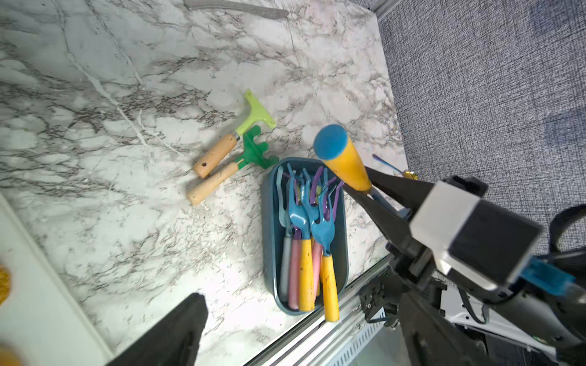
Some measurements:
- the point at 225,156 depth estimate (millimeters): 350
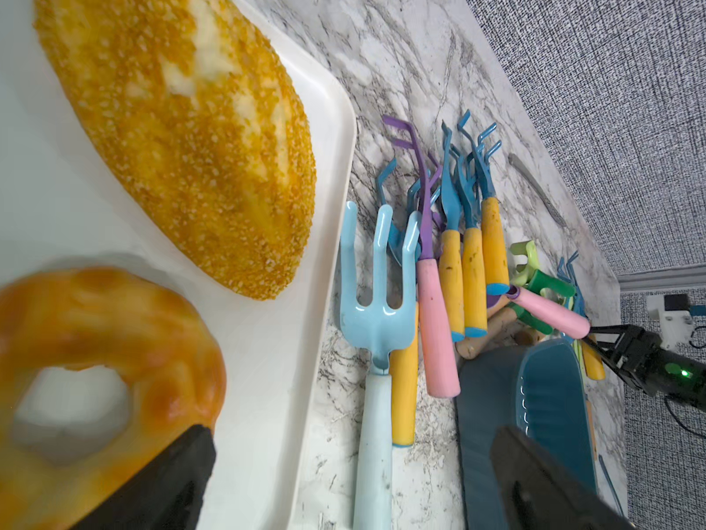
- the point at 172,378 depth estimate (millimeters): 124
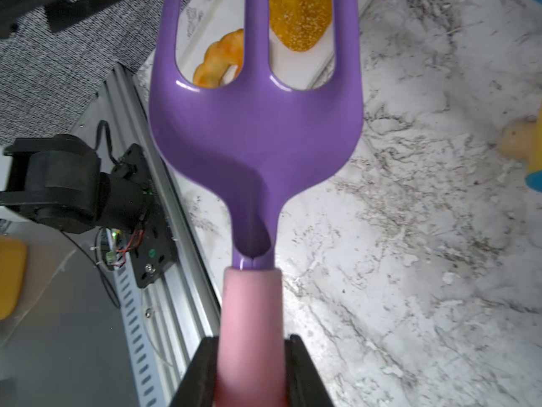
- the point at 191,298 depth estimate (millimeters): 319
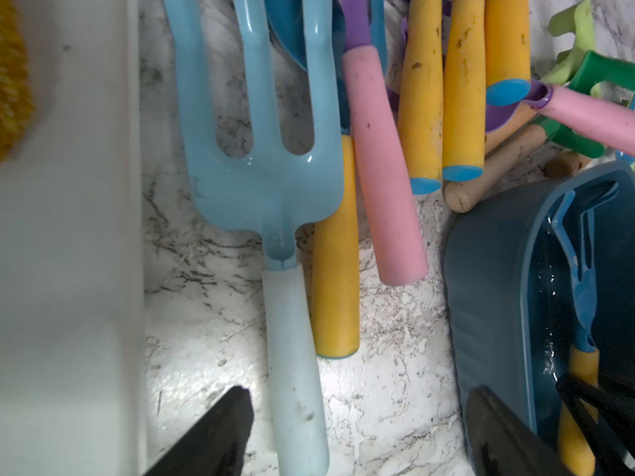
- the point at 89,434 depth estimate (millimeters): 122
